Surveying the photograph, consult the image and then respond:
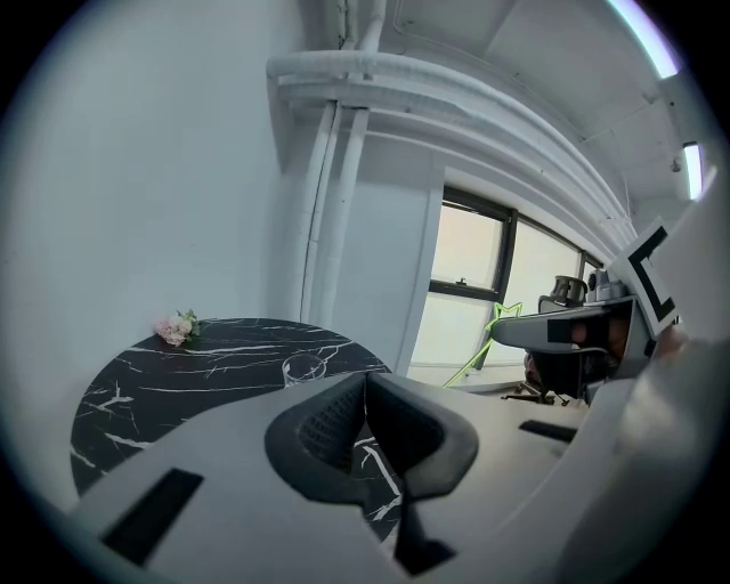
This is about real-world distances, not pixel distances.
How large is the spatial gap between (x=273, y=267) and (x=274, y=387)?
40.26 inches

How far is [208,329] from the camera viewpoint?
53.0 cm

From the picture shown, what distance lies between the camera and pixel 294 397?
73 mm

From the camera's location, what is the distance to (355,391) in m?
0.095

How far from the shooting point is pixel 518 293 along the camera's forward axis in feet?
5.305

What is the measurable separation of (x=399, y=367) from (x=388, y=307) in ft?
1.831

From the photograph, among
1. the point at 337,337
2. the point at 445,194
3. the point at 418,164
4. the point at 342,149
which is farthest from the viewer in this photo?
the point at 445,194

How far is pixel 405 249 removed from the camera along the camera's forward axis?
3.955 feet

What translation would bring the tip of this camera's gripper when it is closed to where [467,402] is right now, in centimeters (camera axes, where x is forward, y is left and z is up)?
(-4.4, -4.0, 0.1)

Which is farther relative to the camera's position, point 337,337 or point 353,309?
point 353,309

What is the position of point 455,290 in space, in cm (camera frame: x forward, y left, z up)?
(160.8, -90.0, 0.0)

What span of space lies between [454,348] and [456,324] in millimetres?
300

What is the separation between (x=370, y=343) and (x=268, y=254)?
1035mm

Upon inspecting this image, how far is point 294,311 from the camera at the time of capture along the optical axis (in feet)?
3.393

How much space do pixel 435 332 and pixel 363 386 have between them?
1.817m

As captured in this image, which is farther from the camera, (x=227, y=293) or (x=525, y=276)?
(x=525, y=276)

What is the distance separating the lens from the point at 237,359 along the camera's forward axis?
1.397 ft

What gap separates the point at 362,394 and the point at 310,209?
3.356 feet

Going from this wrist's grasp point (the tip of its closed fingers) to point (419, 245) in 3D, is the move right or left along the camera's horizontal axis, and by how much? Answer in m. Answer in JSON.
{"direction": "right", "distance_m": 0.383}

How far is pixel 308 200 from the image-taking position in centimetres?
90.0

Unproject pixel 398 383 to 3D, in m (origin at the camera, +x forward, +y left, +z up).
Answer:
(0.090, -0.019, -0.054)

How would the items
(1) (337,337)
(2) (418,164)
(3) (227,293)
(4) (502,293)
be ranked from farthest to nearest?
(4) (502,293)
(2) (418,164)
(3) (227,293)
(1) (337,337)

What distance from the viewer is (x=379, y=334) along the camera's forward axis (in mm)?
1326

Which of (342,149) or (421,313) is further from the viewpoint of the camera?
(421,313)

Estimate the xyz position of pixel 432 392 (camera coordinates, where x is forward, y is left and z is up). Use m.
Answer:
(0.078, -0.035, -0.053)

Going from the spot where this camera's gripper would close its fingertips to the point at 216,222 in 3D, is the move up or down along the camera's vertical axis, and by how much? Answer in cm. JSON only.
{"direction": "up", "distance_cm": 36.0}

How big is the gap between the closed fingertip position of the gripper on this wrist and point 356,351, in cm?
52.8
